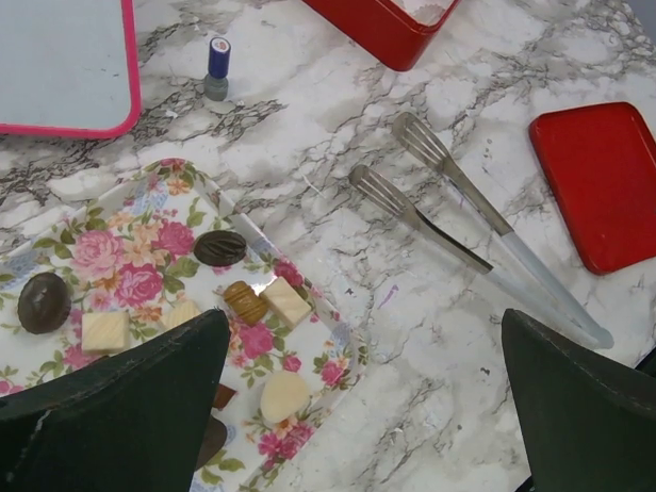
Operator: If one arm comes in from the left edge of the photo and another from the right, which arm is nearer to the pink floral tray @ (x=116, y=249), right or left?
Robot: Left
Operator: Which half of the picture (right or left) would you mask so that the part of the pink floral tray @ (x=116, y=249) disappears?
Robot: Left
